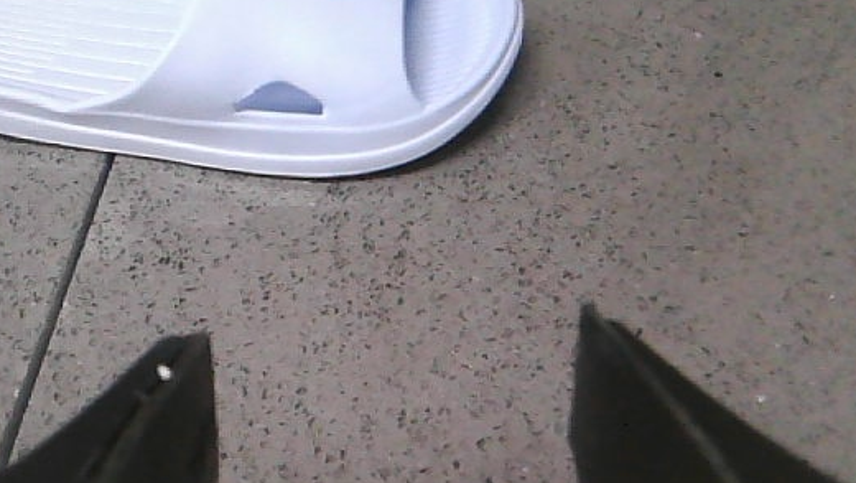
My fingers vs the slipper @ (275, 45): how far apart, left to right in cm?
Answer: left by 3.9
how much further forward from the gripper tips to the slipper @ (275, 45)
[cm] Number only.
Answer: 17.9
how far is the slipper @ (275, 45) off the gripper line vertically in the hand cam
[cm]
Answer: up by 1.2
